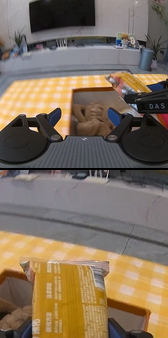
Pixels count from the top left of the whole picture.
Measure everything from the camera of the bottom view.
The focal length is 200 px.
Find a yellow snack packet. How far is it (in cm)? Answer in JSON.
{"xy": [69, 316], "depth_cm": 12.1}
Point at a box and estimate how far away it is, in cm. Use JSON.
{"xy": [139, 311], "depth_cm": 23.0}
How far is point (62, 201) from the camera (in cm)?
174.5
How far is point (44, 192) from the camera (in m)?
1.764
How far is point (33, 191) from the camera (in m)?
1.804
